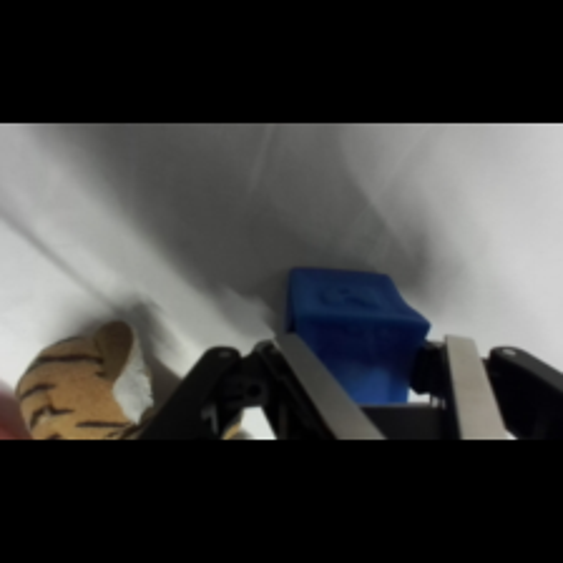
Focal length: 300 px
Query: Is it the case that pixel (315, 373) lies farther from the camera than the striped toy seen at (69, 390)?
A: Yes
B: No
Result: B: No
Query: What's the difference between how far pixel (400, 222) is and how far the blue cube seen at (353, 330) is from the camera?
A: 3.5 cm
B: 12.1 cm
C: 6.5 cm
Result: A: 3.5 cm
Query: How much distance lies between pixel (192, 285) and the striped toy seen at (69, 390), point to point?
A: 4.9 cm
B: 7.1 cm
Result: B: 7.1 cm
